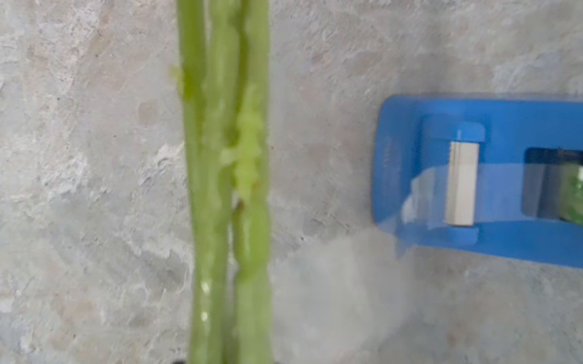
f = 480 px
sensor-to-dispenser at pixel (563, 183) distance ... 17.4 cm
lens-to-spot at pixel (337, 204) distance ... 19.9 cm
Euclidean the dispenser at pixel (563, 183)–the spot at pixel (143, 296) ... 15.5 cm
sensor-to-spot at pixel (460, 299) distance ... 21.8 cm
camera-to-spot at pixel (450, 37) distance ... 19.8 cm
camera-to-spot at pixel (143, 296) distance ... 18.7 cm
